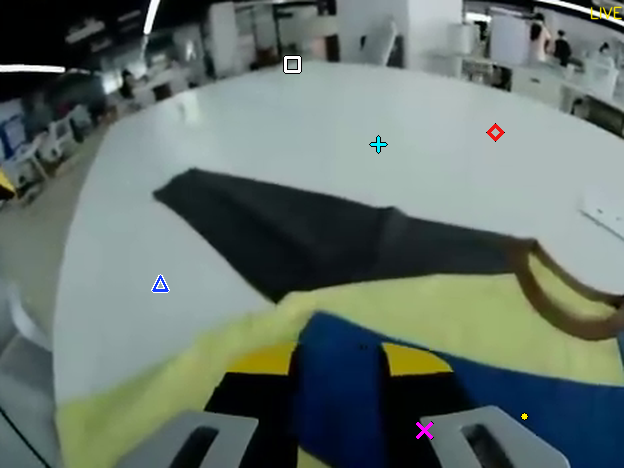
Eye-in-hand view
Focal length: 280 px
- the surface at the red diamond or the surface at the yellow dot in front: the surface at the yellow dot
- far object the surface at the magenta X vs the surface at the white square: the surface at the white square
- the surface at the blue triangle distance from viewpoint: 9.5 in
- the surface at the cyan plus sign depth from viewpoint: 16.1 in
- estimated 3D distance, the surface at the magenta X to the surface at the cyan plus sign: 15.9 in
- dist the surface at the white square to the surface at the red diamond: 56.6 in
